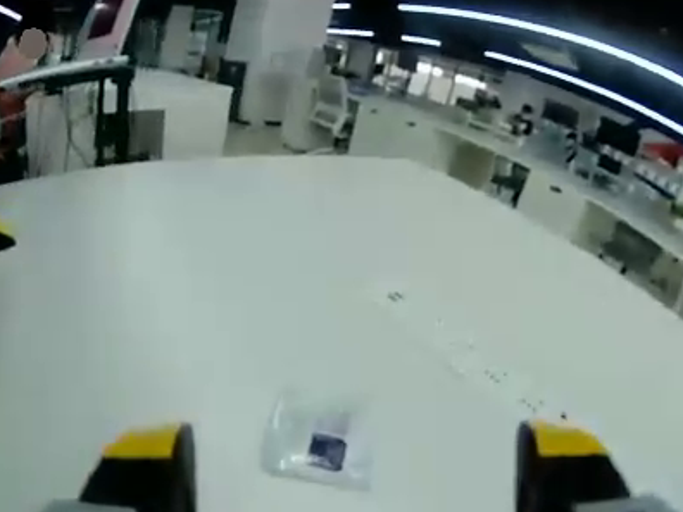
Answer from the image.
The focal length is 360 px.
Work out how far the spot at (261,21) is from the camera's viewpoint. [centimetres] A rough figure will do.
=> approx. 369 cm
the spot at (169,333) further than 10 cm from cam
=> yes
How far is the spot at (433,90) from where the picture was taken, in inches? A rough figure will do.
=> approx. 181 in
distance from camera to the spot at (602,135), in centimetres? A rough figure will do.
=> approx. 356 cm
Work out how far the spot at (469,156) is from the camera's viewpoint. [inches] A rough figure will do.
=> approx. 109 in
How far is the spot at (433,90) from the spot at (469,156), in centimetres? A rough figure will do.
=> approx. 237 cm
